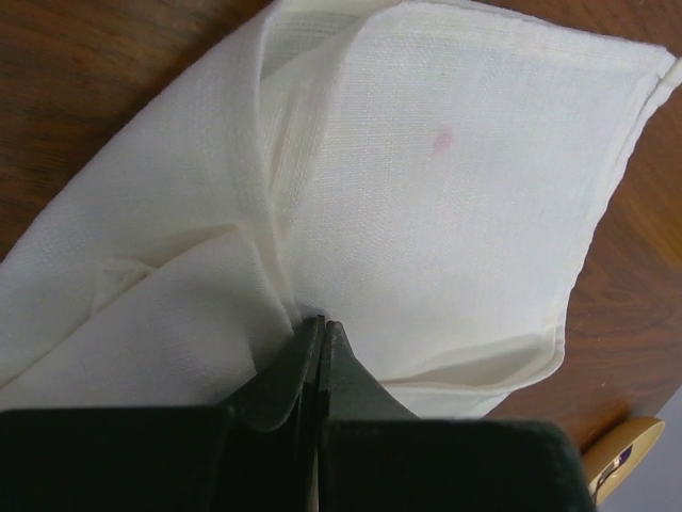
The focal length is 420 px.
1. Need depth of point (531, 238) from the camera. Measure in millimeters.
It's 192 mm away.
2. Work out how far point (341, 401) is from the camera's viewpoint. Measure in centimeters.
Around 7.7 cm.
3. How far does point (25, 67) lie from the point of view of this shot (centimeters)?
7.8 cm or so.
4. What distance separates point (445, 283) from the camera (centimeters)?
Close to 17.4 cm.
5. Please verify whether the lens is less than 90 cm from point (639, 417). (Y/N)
Y
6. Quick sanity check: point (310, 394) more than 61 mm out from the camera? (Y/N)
Y
